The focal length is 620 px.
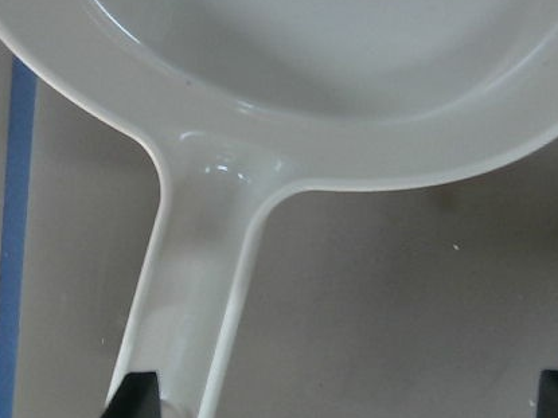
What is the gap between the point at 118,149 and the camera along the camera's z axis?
239 mm

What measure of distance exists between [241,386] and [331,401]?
37mm

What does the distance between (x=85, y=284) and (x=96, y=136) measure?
2.35 inches

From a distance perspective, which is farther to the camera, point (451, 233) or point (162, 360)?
point (451, 233)

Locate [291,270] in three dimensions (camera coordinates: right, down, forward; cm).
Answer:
(0.5, 2.4, 23.8)

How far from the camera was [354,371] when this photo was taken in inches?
9.54

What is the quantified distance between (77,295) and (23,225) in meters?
0.035

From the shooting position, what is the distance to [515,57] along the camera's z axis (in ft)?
0.694

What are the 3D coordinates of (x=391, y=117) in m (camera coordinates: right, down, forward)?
(0.040, -0.032, 0.220)

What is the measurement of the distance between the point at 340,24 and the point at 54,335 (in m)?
0.167

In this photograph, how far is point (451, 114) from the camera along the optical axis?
0.215 m

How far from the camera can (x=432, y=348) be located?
237 mm

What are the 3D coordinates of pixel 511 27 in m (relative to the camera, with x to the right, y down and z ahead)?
(0.078, -0.061, 0.210)

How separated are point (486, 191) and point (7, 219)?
0.603ft

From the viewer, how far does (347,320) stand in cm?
23.9

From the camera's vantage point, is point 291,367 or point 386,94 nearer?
point 386,94

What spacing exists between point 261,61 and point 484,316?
12.5 centimetres

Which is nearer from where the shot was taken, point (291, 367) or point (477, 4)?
point (477, 4)

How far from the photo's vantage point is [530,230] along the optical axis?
0.224 meters

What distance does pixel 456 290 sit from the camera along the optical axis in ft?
0.758

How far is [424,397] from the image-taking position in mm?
241
